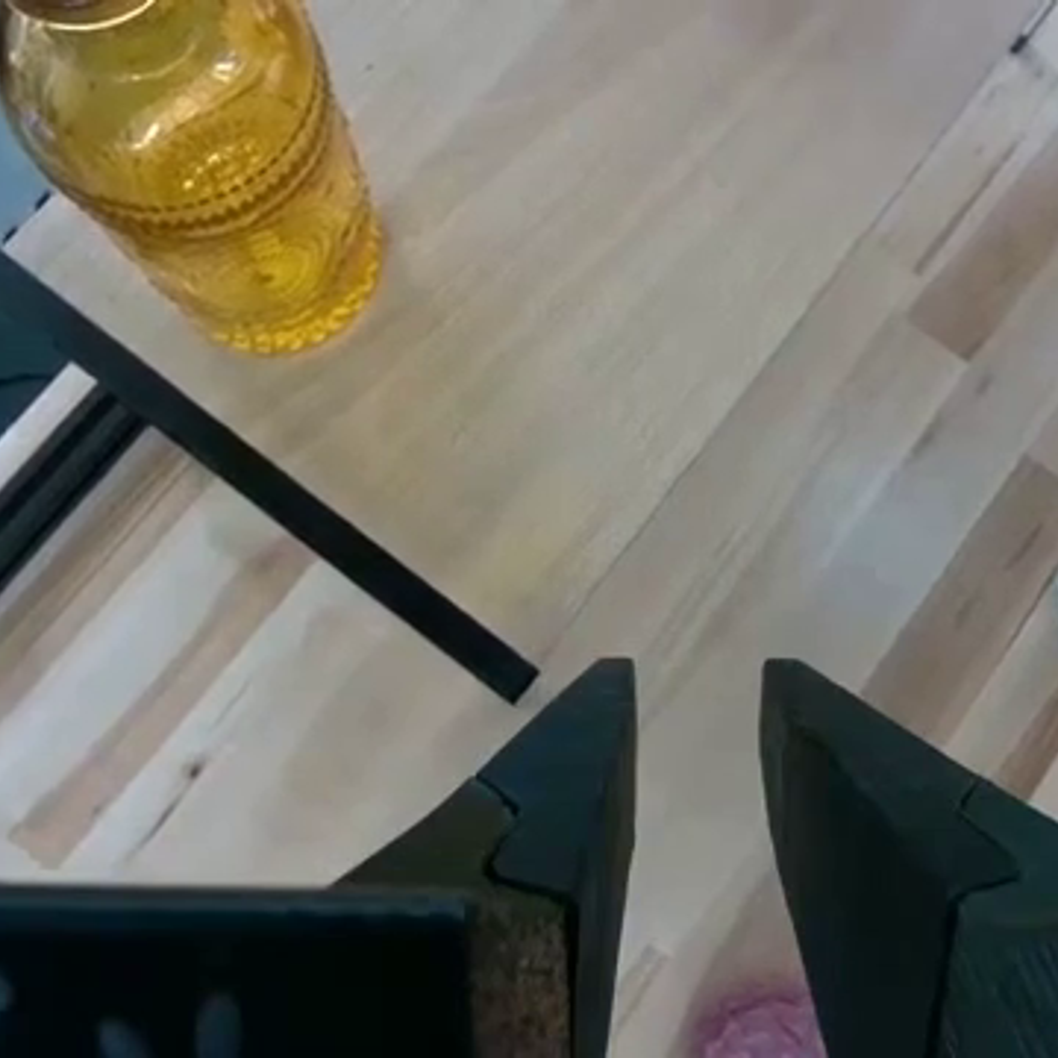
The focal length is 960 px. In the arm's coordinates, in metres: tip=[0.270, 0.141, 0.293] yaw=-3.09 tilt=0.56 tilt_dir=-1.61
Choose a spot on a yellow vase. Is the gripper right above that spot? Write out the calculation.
Yellow vase: at (168, 104)
Going straight down, the gripper lands at: (611, 729)
Offset right in the picture ~ -0.095 m
Offset up in the picture ~ 0.116 m
Picture right, in the arm's axes = (cos(yaw), sin(yaw)) = (cos(-3.09), sin(-3.09)) = (-0.999, -0.052)
Picture up, in the arm's axes = (-sin(yaw), cos(yaw)) = (0.052, -0.999)
Move = offset right * picture right + offset up * picture up = -0.095 * (-0.999, -0.052) + 0.116 * (0.052, -0.999) = (0.101, -0.111) m
Target = tip + move = (0.270, 0.141) + (0.101, -0.111) = (0.371, 0.030) m
Distance to move = sqrt(0.101**2 + (-0.111)**2) = 0.150 m
Lined up (within 0.02 m)? 0.150 >= 0.02, so no
